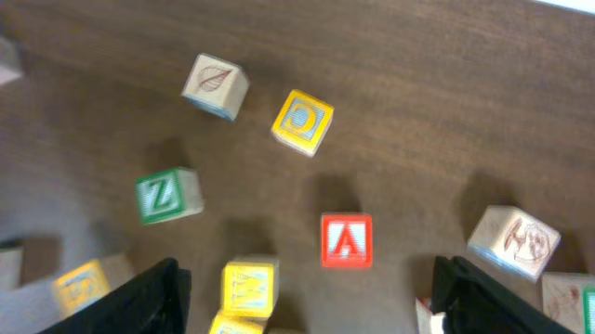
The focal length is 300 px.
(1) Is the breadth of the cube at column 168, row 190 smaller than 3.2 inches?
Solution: Yes
